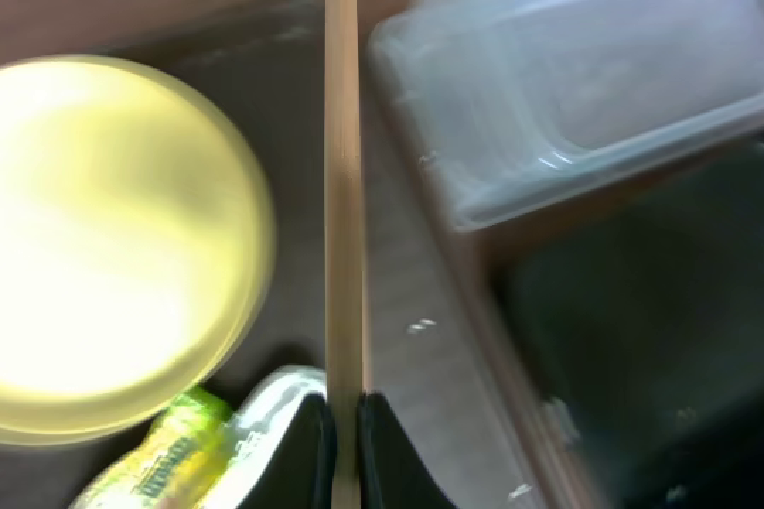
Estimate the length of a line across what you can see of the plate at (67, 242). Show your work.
Actual size ≈ 18.7 cm
Edges: (78, 57), (78, 441)
Apparent size = 441 − 57 = 384 px
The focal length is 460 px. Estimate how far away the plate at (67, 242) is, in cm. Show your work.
Depth = focal length × actual size / apparent size = 460 × 18.7 / 384 = 22.4 cm
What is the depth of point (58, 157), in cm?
23.8
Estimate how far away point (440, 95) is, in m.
0.281
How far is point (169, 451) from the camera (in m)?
0.207
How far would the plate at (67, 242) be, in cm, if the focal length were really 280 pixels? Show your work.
Depth = focal length × actual size / apparent size = 280 × 18.7 / 384 = 13.6 cm
